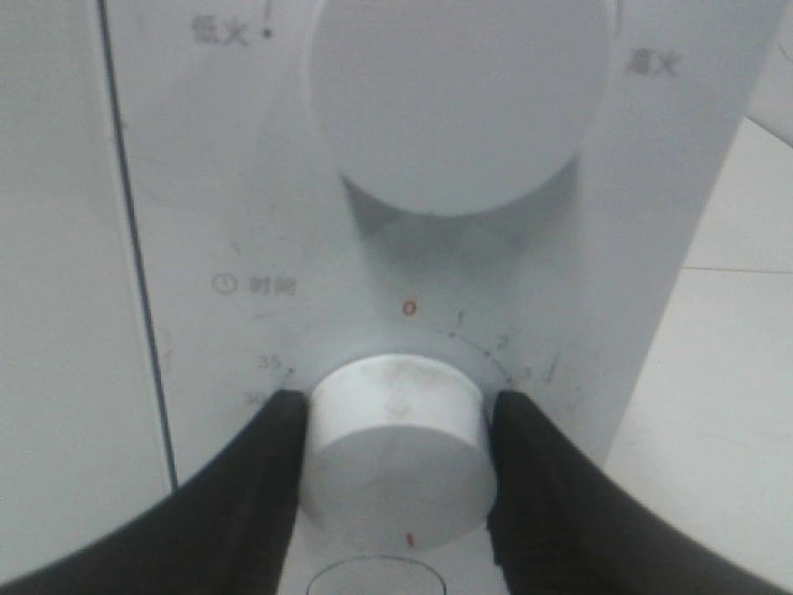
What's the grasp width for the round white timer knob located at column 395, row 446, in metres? 0.033m
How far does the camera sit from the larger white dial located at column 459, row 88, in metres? It's 0.075m away.
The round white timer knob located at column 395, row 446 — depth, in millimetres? That's 106mm.
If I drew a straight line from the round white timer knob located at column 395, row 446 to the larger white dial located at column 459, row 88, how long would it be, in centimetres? Looks like 6.1cm.
